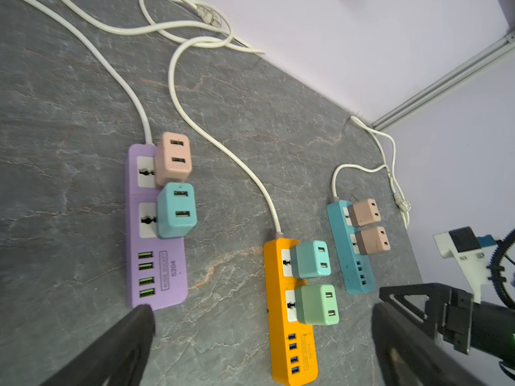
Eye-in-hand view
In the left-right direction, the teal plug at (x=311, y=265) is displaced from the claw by 69 mm right.
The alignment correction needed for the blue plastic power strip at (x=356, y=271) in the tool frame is 176 mm right and 199 mm down.
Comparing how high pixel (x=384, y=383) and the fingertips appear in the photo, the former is lower.
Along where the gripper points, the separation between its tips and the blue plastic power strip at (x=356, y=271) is 222 mm.
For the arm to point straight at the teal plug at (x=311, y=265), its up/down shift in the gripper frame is 112 mm down.
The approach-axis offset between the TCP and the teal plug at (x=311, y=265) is 145 mm.
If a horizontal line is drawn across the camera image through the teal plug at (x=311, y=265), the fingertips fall below it.
